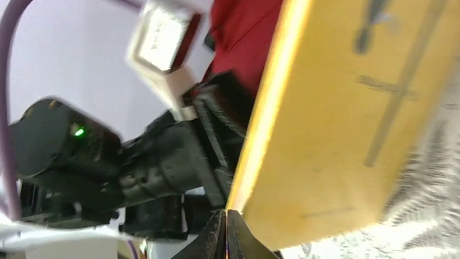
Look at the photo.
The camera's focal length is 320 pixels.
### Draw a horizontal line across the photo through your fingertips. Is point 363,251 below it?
yes

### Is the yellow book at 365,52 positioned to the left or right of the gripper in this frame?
right

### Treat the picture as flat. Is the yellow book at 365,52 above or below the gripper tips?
above

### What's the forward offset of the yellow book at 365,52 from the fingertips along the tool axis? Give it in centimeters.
5.7 cm

